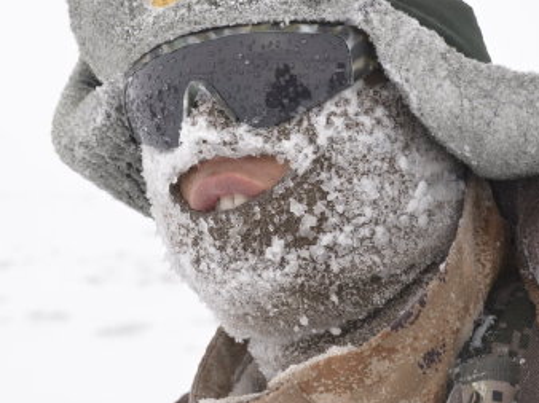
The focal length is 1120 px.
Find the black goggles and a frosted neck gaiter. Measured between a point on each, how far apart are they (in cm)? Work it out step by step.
Black goggles: at (243, 75), depth ≈ 60.1 cm
Frosted neck gaiter: at (311, 222), depth ≈ 58.5 cm
Offset across the image ≈ 8.6 cm
Depth offset = 60.1 - 58.5 = 1.6 cm
Distance = √(offset across the image² + depth offset²) = √(8.6² + 1.6²) = 8.7 cm
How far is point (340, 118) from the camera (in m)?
0.601
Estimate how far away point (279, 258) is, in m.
0.588
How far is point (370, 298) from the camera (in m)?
0.600
